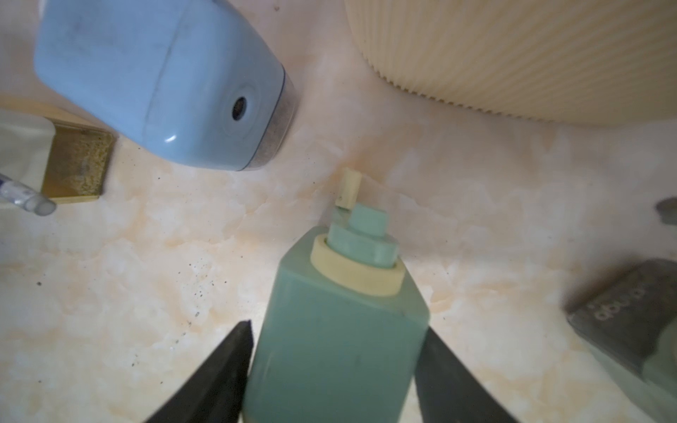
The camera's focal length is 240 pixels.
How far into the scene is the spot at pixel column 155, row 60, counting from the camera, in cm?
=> Approx. 7.5 centimetres
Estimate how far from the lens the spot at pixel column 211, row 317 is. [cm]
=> Approx. 16.6 centimetres
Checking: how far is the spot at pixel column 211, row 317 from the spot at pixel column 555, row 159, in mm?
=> Approx. 235 millimetres
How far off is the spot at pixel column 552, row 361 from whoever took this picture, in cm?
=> Approx. 14.2 centimetres
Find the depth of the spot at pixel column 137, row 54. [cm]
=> Approx. 7.5 centimetres
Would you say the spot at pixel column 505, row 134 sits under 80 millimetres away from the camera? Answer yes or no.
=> No
